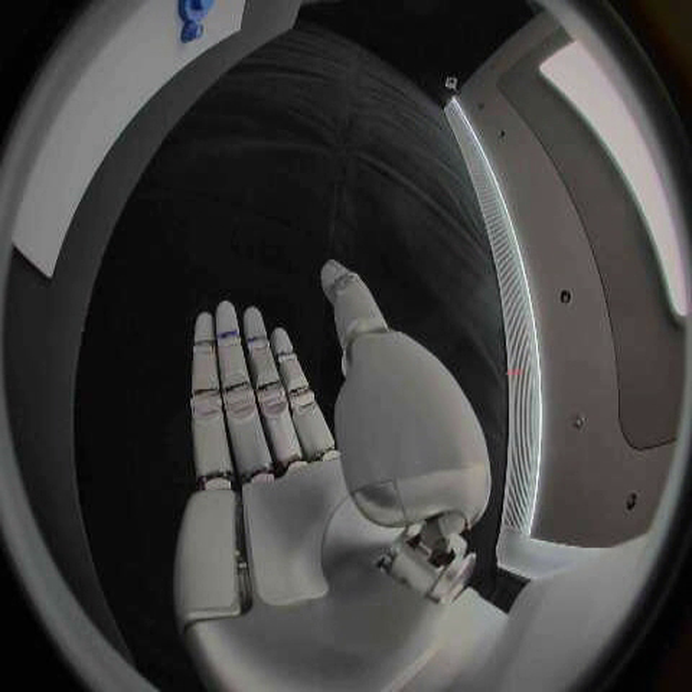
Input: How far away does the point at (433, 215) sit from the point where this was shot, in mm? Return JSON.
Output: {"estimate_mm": 991}
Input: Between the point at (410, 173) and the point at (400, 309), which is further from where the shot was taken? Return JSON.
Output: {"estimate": "point at (410, 173)"}
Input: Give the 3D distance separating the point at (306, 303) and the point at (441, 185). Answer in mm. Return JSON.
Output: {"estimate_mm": 1315}
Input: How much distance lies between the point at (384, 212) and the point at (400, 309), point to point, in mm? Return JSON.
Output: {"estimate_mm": 377}
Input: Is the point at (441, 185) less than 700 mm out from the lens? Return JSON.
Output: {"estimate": false}
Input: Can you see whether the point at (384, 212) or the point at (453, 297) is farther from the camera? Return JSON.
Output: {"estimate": "point at (453, 297)"}
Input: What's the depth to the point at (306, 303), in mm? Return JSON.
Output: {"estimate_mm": 575}
